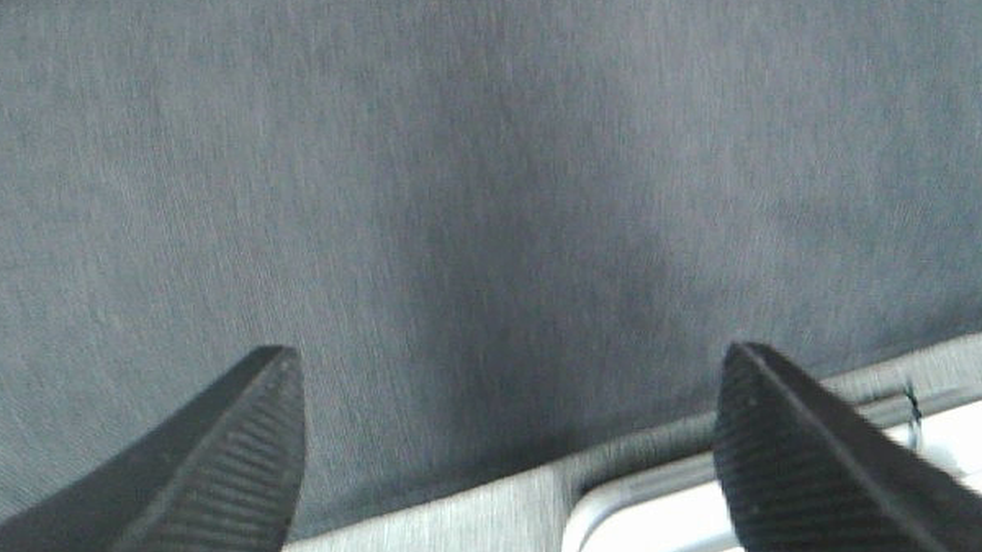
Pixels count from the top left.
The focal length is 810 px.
Question: Compared with the jaws, is the white fitting at (684, 534) on the left or the right?
Answer: Relative to my fingers, the white fitting at (684, 534) is on my right.

Question: How far in the gripper's pointing direction does the white fitting at (684, 534) lie beyond the fingertips? (Unit: centimeters)
Answer: The axial distance from the jaws to the white fitting at (684, 534) is 15.2 centimeters.

Question: The white fitting at (684, 534) relative to the end effector axis, up/down, as seen from the wrist camera? (Unit: centimeters)
Answer: On the wrist cam picture, the white fitting at (684, 534) is away from where the fingers aim, vertically, by 17.1 centimeters down.

